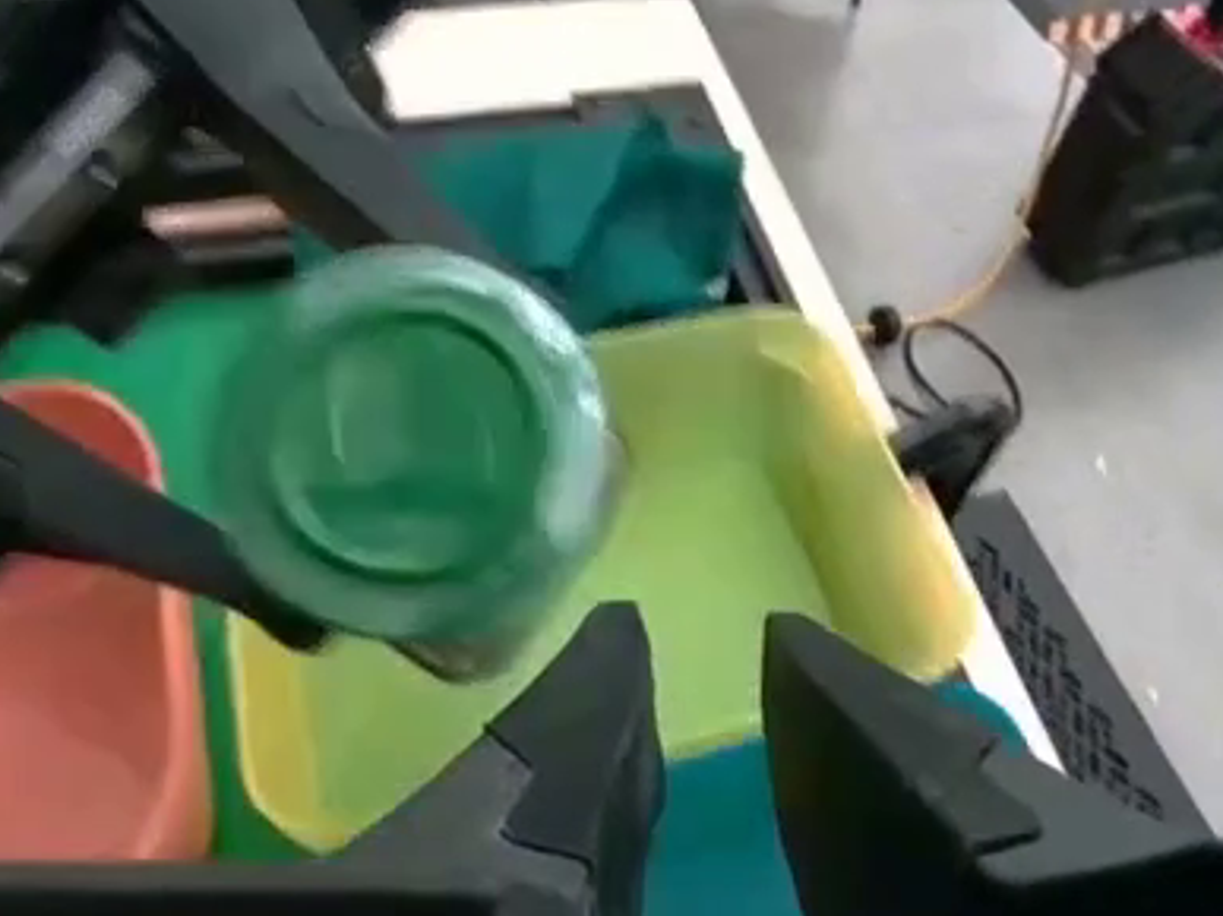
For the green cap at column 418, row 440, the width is 0.042 meters.
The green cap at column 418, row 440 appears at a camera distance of 0.113 meters.
